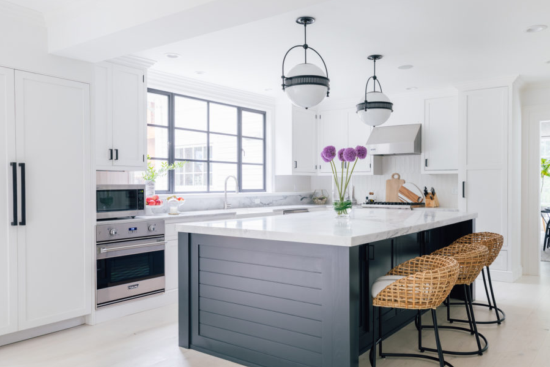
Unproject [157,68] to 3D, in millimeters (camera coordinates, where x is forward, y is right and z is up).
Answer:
(4885, -1296, 1272)

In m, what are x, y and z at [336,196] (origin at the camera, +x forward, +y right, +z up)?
(6.57, 0.94, -0.21)

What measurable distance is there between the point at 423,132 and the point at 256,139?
2433 mm

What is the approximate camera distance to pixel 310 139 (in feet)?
22.7

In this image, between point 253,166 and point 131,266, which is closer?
point 131,266

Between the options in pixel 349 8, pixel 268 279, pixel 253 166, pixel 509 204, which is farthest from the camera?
pixel 253 166

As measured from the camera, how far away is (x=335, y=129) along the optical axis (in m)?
6.86

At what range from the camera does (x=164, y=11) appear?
2.79 m

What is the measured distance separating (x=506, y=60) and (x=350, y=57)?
1.69 meters

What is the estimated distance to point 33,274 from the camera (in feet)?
11.2

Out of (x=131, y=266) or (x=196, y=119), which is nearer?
(x=131, y=266)

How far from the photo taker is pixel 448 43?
13.0ft

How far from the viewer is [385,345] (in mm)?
3102

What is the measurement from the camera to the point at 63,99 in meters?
3.60

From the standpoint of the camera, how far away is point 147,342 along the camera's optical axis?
326cm

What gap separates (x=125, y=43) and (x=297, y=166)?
3.75 metres

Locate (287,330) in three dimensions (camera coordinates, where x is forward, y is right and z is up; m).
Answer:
(2.57, 0.08, -0.88)

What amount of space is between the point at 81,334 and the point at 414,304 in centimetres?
268

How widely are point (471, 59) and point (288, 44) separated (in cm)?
201

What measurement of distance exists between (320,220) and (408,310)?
1105 mm

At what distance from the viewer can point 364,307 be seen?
2.77 metres

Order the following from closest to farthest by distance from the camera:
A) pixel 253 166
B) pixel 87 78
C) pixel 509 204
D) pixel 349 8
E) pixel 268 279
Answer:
1. pixel 268 279
2. pixel 349 8
3. pixel 87 78
4. pixel 509 204
5. pixel 253 166
